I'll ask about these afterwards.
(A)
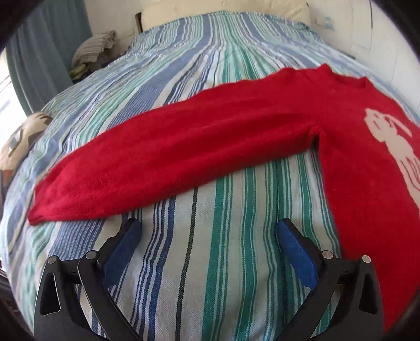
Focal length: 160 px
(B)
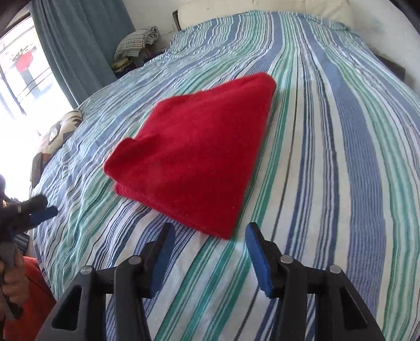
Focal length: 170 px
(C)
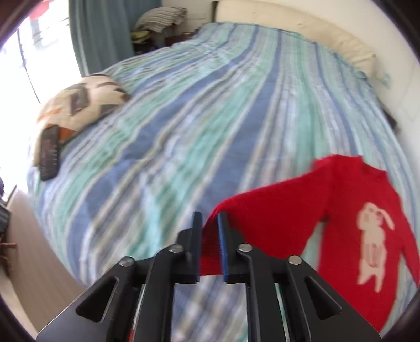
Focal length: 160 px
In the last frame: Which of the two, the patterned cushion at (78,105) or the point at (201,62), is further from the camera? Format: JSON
{"value": "point at (201,62)"}

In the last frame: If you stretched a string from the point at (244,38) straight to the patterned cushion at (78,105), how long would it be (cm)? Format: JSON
{"value_cm": 122.8}

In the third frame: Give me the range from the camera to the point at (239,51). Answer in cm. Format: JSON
{"value_cm": 81.2}

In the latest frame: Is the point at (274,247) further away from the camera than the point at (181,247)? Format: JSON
{"value": true}

